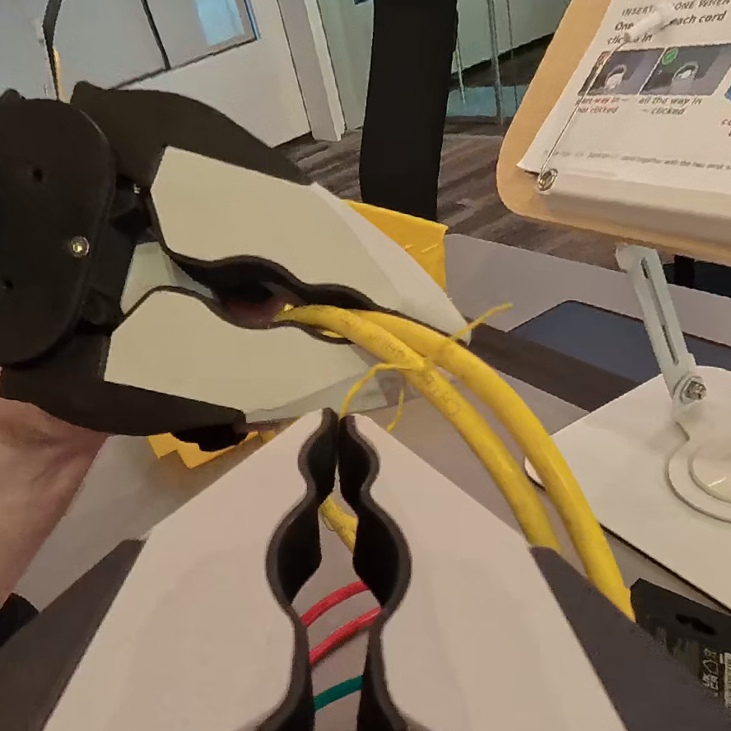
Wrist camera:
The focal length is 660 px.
pixel (558, 634) camera distance: 0.077 m
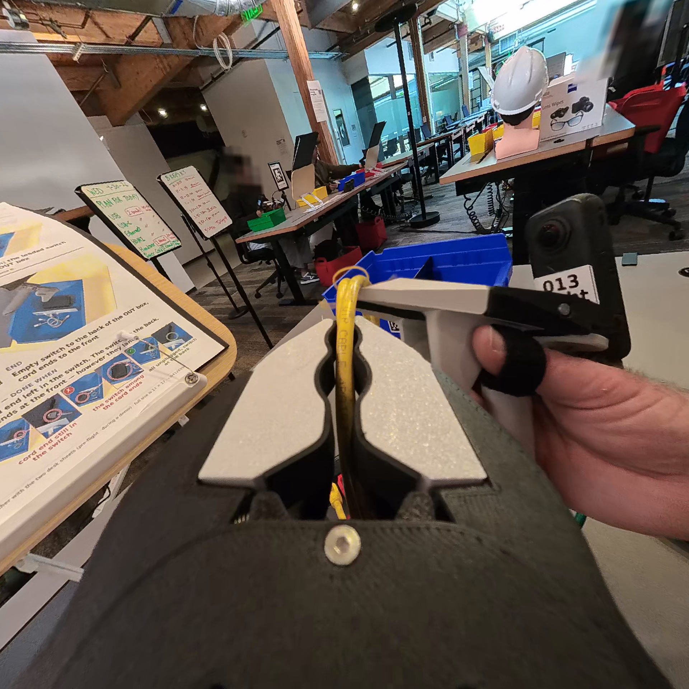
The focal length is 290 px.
pixel (60, 443) camera distance: 0.234 m
